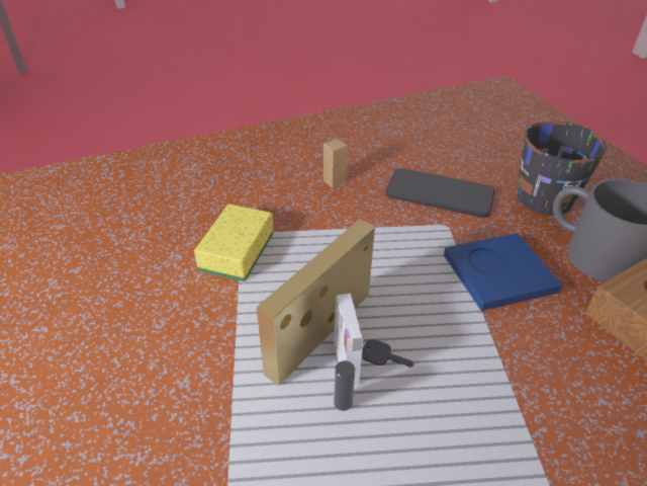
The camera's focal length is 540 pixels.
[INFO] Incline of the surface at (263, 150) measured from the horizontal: 0°
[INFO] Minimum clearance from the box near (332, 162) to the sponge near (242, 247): 12.6 centimetres
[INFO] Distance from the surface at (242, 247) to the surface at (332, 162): 19.9 centimetres
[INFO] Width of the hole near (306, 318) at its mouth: 2.0 centimetres
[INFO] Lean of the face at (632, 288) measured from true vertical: 90°
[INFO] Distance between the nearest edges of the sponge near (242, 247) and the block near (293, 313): 10.5 centimetres
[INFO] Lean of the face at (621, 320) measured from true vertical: 0°
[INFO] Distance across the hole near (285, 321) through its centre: 1.6 centimetres
